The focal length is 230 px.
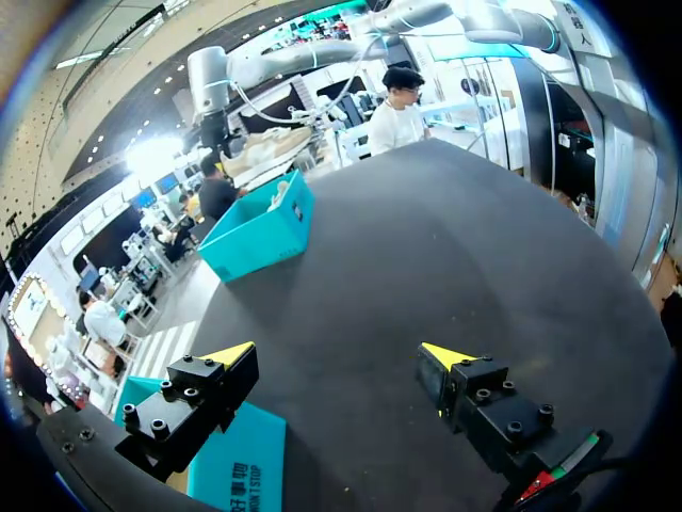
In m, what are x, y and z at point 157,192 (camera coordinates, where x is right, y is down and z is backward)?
(-4.822, -1.830, -4.343)

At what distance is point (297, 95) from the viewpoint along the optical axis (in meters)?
5.573

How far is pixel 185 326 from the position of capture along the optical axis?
2115 mm

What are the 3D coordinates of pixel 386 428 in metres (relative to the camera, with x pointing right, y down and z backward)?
(0.056, 0.195, -0.207)

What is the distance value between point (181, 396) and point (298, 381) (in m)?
0.284

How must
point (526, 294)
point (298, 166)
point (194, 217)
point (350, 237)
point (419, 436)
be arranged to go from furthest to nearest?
point (194, 217) → point (298, 166) → point (350, 237) → point (526, 294) → point (419, 436)

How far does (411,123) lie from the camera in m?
1.114

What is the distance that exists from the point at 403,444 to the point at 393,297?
22.8 centimetres

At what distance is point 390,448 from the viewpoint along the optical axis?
0.607 feet

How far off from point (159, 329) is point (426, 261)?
3.546 m

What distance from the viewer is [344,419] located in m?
0.234

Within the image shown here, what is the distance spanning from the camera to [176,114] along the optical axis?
4.234 metres

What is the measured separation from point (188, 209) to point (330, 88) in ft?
17.171

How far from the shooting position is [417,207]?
0.527 meters

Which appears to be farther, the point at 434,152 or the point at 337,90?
the point at 337,90

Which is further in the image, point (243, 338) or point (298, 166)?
point (298, 166)

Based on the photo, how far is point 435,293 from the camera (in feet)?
1.069
